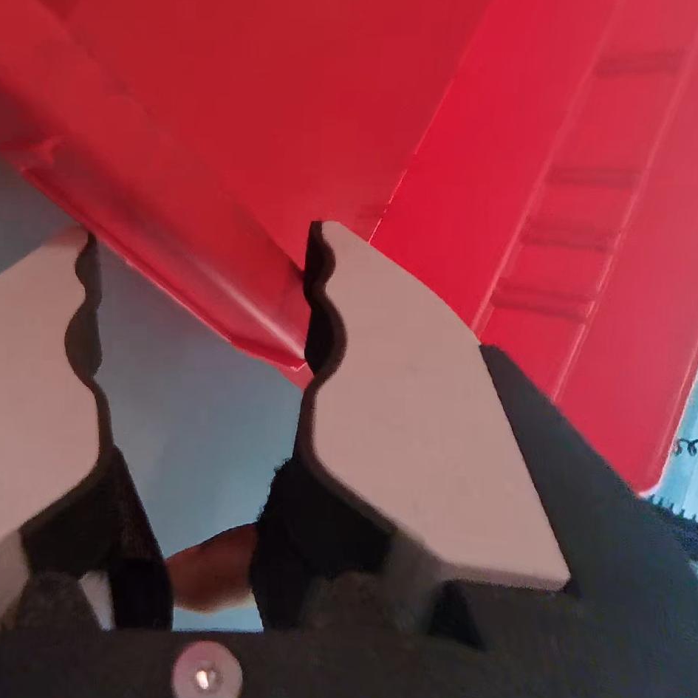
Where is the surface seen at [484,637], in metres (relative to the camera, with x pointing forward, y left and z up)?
(0.066, -0.011, -0.027)

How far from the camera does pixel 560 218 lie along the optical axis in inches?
8.52

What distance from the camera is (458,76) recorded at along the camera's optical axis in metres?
0.255

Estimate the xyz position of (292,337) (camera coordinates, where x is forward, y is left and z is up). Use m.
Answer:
(0.135, 0.014, 0.003)

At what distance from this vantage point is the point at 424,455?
0.081 m

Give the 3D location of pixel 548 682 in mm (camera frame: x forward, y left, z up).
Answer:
(64, -16, -29)

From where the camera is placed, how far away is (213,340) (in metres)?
0.185

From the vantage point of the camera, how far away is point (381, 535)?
0.072 meters

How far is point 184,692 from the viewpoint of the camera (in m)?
0.053

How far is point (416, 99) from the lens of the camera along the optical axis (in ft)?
0.789

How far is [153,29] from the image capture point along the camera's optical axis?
14.6cm

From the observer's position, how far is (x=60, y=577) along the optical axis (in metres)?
0.059
